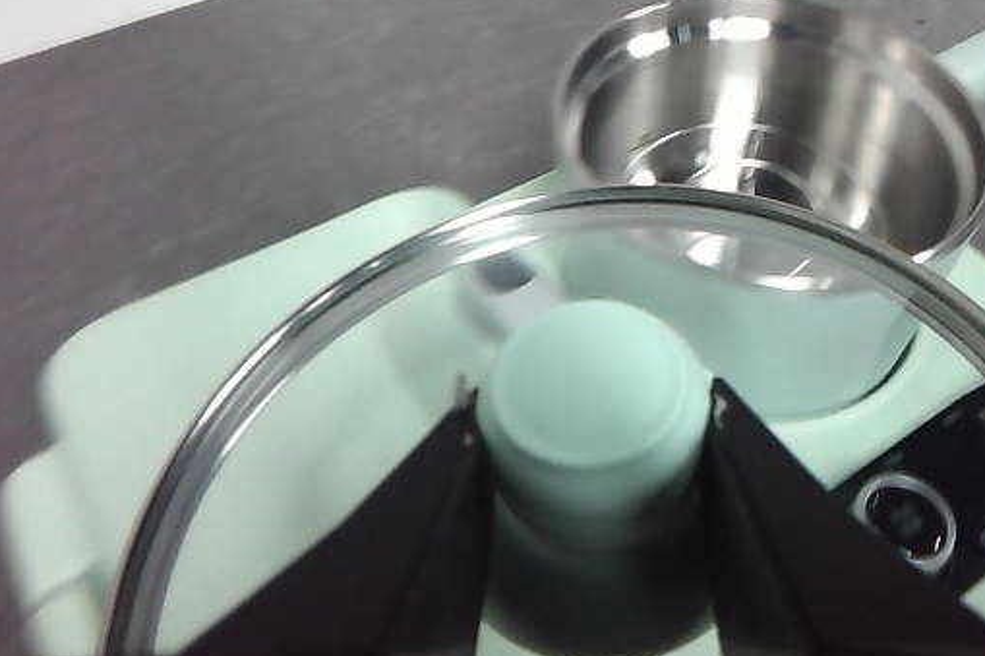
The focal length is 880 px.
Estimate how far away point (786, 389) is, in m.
0.313
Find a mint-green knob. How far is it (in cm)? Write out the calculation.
Pixel: (595, 395)
Endpoints: (554, 538), (623, 304)
Span in pixels = sqrt((623 - 554)**2 + (538 - 304)**2) = 244 px
True span ~ 3.1 cm
Distance = focal length * true span / span in pixels = 880 * 3.1 / 244 = 11.2 cm
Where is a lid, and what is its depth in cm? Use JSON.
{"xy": [544, 440], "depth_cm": 10.2}
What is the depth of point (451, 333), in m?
0.316
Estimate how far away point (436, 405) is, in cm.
29.5
